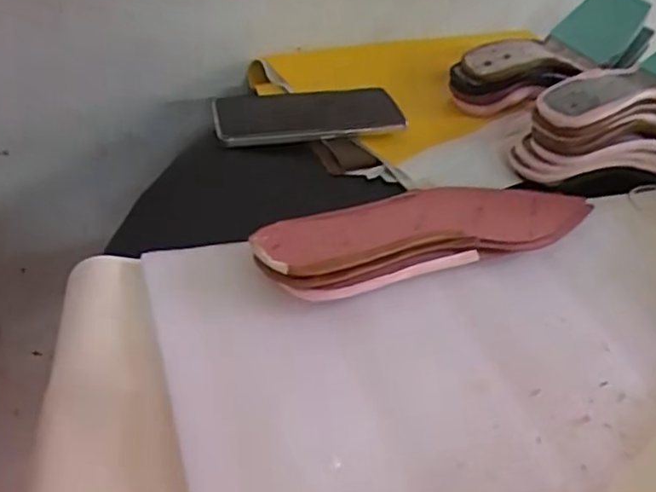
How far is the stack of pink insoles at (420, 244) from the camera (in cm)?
43.1
